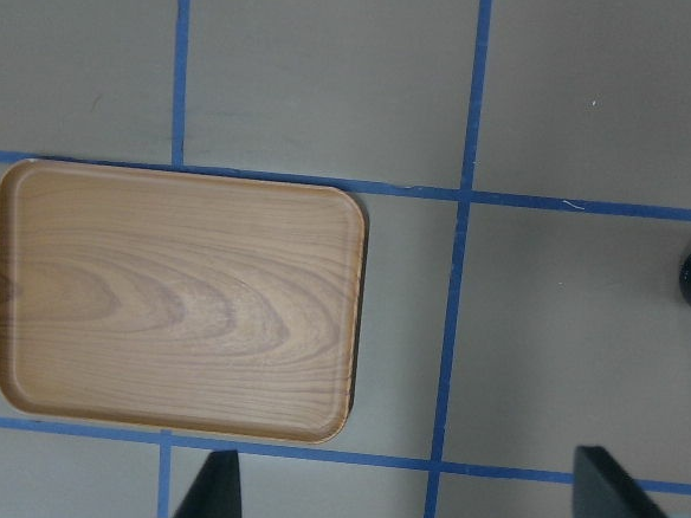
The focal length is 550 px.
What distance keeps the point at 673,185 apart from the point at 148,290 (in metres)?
0.457

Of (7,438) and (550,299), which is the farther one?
(7,438)

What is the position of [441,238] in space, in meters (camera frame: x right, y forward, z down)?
(0.083, 0.468, -0.018)

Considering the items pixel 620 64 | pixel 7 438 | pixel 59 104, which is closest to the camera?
pixel 620 64

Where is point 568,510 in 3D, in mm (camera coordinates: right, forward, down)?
(202, 489, 228)

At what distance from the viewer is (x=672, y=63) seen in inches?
17.38

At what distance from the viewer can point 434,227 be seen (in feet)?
1.532

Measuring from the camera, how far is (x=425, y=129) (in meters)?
0.458

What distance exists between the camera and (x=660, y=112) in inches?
17.57

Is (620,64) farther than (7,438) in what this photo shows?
No

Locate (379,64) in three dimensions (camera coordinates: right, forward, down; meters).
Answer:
(0.028, 0.455, -0.161)

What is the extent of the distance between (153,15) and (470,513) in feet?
1.685

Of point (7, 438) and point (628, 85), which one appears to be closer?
point (628, 85)

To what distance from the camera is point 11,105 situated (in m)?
0.475

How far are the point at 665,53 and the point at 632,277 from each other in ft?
0.607

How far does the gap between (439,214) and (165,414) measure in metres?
0.303

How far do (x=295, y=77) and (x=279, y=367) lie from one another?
0.817 feet

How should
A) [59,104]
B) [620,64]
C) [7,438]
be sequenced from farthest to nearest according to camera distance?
[7,438]
[59,104]
[620,64]

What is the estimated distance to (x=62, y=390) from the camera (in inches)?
19.68

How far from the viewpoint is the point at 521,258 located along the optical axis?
0.466m

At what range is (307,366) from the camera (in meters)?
0.485

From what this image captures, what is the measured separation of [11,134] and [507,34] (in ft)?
1.397

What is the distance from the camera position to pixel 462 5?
1.462 feet
